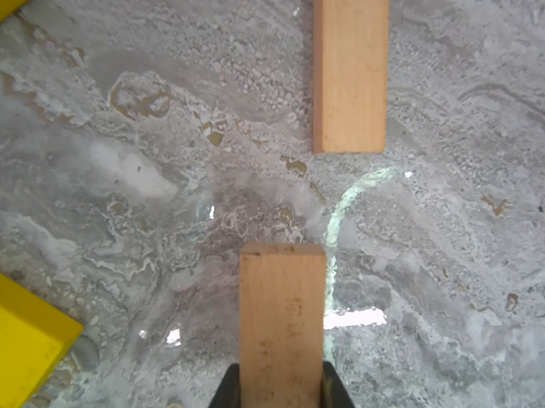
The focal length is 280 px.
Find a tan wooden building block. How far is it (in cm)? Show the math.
Position in the image: (282, 270)
Edge pixels: (239, 356), (322, 356)
Span in pixels = 322 - 239 = 83 px
Real span: about 2.4 cm
Depth = focal length * real span / span in pixels = 280 * 2.4 / 83 = 8.1 cm
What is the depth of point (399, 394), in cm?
13.6
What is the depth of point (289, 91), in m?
0.11
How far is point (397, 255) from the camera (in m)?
0.13
